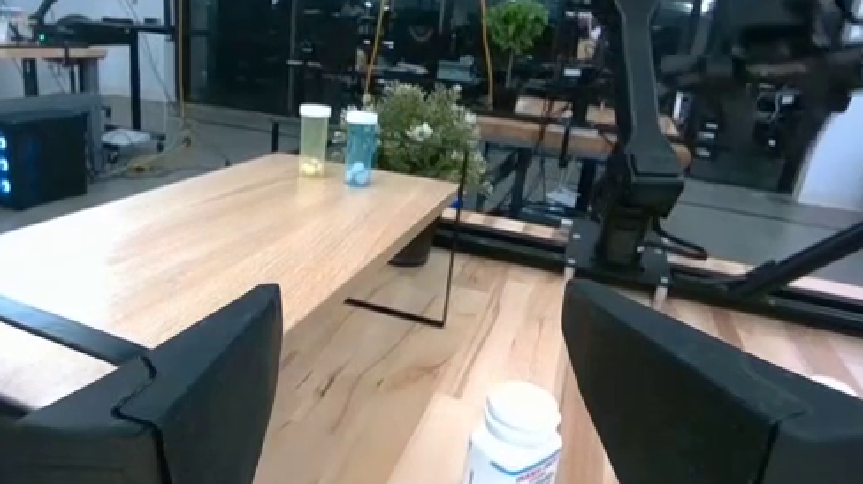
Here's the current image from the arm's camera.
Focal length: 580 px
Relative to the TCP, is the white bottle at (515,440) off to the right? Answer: Yes.
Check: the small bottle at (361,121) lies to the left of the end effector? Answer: Yes.
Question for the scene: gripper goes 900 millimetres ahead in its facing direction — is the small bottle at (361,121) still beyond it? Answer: No.
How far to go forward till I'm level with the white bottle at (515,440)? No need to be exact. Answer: Close to 6 inches.
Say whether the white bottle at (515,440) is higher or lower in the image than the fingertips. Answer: The white bottle at (515,440) is lower in the image.
